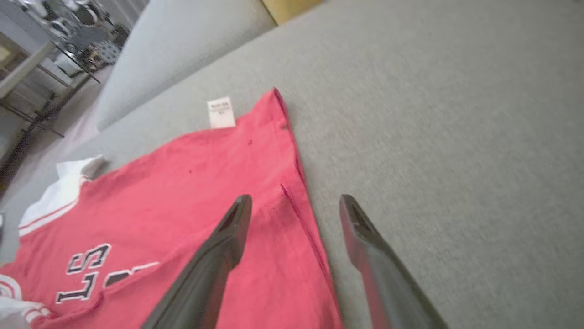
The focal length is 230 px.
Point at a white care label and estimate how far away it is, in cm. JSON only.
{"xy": [221, 117], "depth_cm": 25.1}
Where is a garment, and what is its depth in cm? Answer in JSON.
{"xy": [104, 256], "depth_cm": 23.4}
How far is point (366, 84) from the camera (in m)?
0.219
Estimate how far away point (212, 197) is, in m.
0.216
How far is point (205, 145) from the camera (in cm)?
24.6
